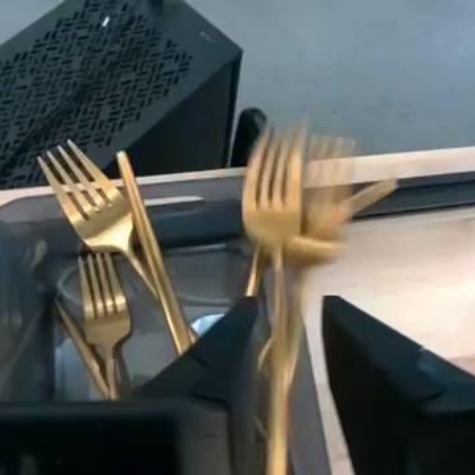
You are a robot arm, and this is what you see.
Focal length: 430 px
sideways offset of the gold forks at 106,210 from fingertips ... 2.8 in to the left
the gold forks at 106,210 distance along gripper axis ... 3.1 in
